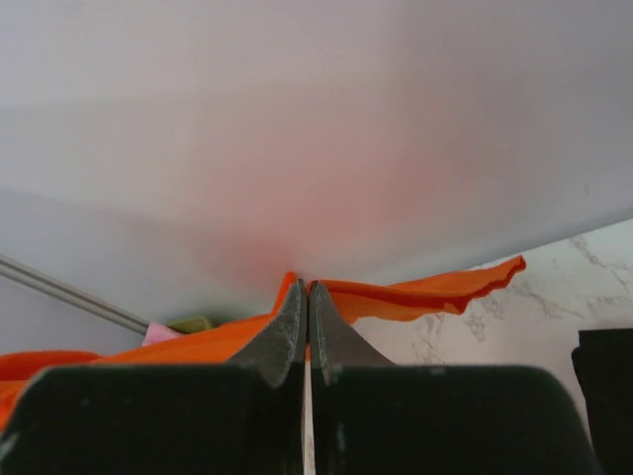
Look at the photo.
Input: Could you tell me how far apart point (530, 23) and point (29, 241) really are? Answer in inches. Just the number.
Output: 34.2
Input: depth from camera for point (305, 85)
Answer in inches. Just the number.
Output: 17.4
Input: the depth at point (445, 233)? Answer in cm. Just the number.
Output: 62.5
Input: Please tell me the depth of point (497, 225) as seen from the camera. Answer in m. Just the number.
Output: 0.600
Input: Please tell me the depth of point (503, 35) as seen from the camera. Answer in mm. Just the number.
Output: 380
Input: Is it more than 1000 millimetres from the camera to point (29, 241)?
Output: No
